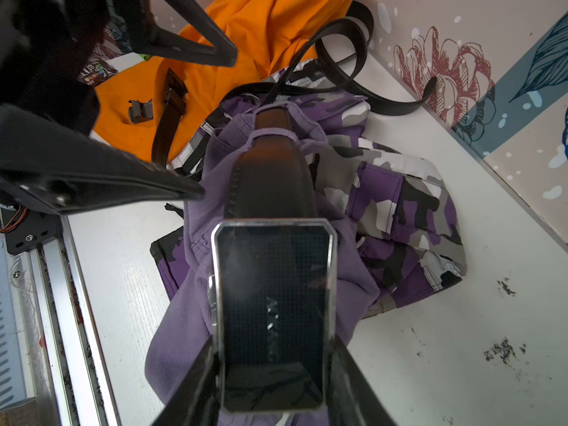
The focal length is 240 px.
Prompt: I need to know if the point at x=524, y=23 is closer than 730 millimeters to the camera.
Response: Yes.

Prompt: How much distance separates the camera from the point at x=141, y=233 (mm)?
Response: About 381 millimeters.

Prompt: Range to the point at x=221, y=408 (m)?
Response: About 0.080 meters.

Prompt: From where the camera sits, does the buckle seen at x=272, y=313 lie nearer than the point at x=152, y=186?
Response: Yes.

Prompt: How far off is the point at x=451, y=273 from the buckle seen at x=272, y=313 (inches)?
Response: About 16.3 inches.

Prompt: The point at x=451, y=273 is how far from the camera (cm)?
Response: About 38.9 centimeters.

